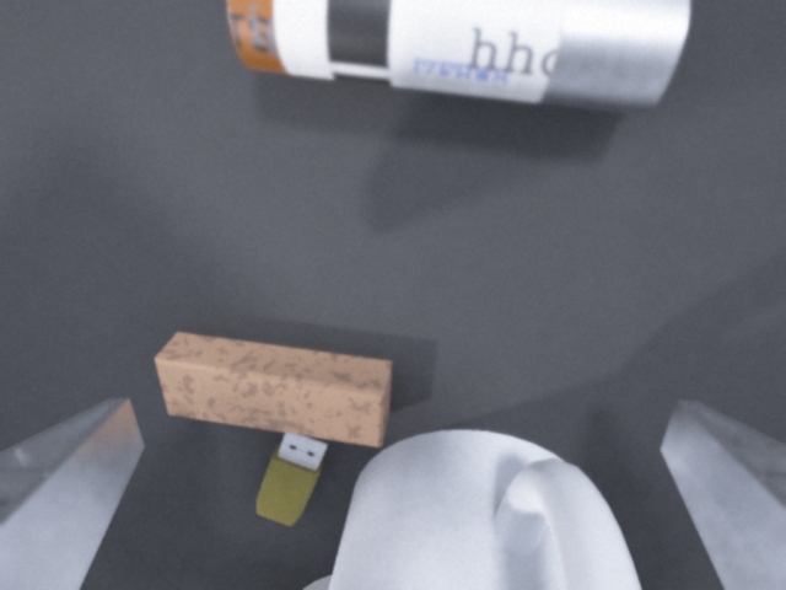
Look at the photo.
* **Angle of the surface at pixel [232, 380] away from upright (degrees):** 89 degrees
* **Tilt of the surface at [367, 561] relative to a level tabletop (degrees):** 90 degrees
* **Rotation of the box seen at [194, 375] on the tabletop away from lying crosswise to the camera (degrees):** 3 degrees
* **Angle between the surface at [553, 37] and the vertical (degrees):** 84 degrees
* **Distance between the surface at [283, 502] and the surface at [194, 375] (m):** 0.054 m
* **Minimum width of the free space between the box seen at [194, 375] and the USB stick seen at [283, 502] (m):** 0.006 m
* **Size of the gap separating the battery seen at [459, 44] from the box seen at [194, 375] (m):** 0.066 m
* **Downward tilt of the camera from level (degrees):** 58 degrees
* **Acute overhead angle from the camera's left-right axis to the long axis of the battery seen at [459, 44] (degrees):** 5 degrees
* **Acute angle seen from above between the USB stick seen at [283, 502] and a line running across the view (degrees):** 70 degrees
